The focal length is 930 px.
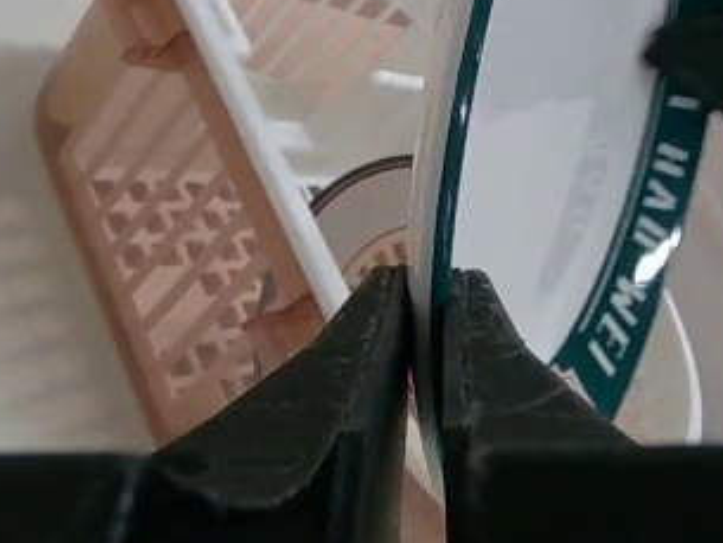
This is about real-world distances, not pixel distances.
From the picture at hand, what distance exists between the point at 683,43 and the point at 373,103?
39.5 centimetres

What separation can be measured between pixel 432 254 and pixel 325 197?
361 mm

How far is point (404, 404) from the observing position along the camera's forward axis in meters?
0.124

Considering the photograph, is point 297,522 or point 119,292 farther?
point 119,292

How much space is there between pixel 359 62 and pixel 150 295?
10.57 inches

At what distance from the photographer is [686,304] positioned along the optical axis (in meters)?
0.875

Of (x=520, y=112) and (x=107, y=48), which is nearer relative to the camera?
(x=520, y=112)

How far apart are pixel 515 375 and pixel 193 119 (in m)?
0.342

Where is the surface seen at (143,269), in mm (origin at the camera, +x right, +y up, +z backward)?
(-104, 2, -464)

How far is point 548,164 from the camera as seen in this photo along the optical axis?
220 mm

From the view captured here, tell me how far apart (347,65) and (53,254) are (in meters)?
0.256

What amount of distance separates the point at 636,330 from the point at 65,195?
349 millimetres

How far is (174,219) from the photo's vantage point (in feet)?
1.432

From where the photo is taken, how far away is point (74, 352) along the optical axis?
475 mm

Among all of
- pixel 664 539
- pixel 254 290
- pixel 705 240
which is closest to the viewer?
pixel 664 539

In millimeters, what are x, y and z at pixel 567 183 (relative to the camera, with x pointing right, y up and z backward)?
(53, 22, -231)

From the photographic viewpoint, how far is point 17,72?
21.77 inches

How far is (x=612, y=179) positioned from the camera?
0.833 ft

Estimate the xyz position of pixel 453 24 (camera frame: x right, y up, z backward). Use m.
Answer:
(0.013, 0.034, -0.125)

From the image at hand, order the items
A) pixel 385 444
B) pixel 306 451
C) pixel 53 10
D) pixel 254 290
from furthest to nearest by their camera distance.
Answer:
pixel 53 10 → pixel 254 290 → pixel 385 444 → pixel 306 451

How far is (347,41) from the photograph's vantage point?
645 millimetres

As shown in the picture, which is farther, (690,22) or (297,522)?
(690,22)

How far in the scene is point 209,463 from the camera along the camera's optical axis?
0.076 m
